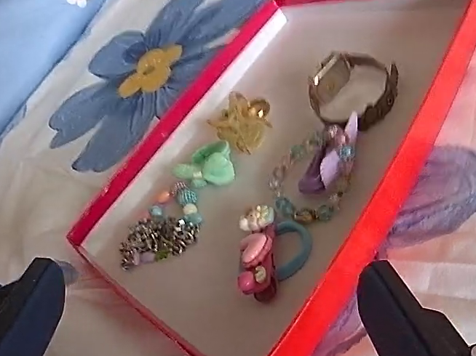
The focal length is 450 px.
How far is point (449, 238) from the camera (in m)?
0.171
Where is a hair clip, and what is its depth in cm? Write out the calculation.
Location: (240, 126)
Edges: (227, 107), (263, 136)
Size in pixels = sqrt((263 - 227)**2 + (136 - 107)**2) = 46 px
Physical size ~ 3.2 cm
Distance from the camera = focal length * physical size / size in pixels = 450 * 3.2 / 46 = 31.3 cm
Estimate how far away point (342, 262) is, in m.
0.173
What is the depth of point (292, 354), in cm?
16.3
